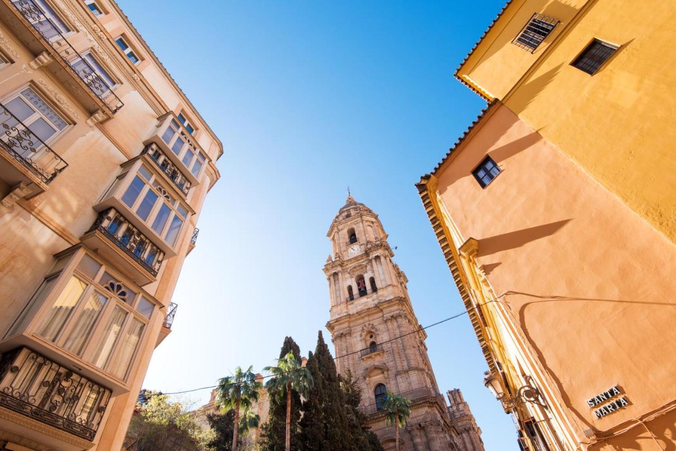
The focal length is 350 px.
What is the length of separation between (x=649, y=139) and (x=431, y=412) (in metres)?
31.3

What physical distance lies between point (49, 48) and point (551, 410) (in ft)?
53.3

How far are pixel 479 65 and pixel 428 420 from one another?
30.5 metres

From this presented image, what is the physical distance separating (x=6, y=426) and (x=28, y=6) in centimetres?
1129

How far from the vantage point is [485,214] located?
35.0 feet

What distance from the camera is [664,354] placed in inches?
254

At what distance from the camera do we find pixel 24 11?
1020cm

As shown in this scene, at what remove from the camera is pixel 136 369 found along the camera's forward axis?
9.82 metres

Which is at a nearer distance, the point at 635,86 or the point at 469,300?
the point at 635,86

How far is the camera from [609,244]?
7.75m

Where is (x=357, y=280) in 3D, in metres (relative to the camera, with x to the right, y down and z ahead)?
(2.63, 7.25, 47.06)

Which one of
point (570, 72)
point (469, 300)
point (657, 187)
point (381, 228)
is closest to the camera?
point (657, 187)

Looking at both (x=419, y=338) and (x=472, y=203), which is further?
(x=419, y=338)

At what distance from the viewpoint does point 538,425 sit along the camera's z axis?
11781 mm

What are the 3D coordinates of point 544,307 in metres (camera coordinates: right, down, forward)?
(4.82, 1.91, 8.28)

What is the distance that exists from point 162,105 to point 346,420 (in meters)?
22.3

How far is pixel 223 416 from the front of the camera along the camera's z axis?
3080 cm

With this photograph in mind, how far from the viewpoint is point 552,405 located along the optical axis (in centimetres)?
778

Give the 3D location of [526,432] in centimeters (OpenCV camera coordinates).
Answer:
(771, 844, 1448)

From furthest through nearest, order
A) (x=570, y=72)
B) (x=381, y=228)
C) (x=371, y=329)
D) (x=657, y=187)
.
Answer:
(x=381, y=228), (x=371, y=329), (x=570, y=72), (x=657, y=187)

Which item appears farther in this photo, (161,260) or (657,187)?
(161,260)

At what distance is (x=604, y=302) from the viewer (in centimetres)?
740

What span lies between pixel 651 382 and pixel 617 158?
4.83 meters
